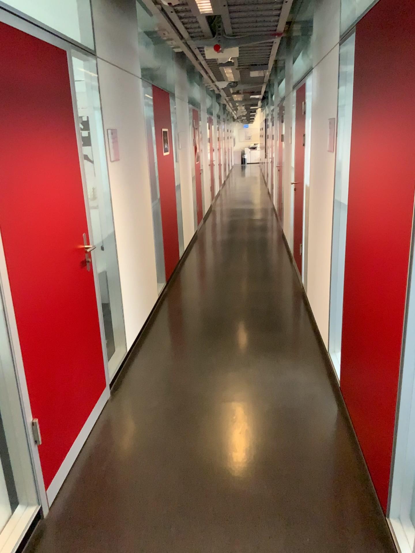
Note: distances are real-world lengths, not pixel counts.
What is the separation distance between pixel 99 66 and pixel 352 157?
69.5 inches

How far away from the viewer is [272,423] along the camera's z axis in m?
2.70

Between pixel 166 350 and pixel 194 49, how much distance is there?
93.4 inches

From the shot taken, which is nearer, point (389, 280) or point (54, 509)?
point (389, 280)

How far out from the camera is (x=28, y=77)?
199 cm

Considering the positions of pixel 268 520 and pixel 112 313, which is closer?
pixel 268 520

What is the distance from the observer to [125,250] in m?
3.53

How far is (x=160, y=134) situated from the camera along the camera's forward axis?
4.86 metres

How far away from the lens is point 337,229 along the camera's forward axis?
2857mm

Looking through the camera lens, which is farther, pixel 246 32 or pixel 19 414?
pixel 246 32

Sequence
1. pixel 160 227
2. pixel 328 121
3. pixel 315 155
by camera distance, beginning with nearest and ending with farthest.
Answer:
pixel 328 121
pixel 315 155
pixel 160 227

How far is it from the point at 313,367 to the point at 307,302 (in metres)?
1.20

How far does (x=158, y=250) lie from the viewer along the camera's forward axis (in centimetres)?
482

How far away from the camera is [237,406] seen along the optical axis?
289cm

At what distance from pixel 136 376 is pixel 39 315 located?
1.39 m

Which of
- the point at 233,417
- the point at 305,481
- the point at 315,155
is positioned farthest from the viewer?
the point at 315,155

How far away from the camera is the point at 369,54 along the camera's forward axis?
6.61 feet

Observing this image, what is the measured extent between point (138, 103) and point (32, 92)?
2.10 meters

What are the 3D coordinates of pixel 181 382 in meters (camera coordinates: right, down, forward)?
(-0.17, 0.78, 3.20)

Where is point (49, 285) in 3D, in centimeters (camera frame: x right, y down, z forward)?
(-74, 7, 216)

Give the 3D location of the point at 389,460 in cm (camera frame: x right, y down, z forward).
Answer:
(74, 77, 187)

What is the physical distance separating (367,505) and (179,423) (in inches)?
44.0

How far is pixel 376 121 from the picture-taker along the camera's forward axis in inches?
75.7
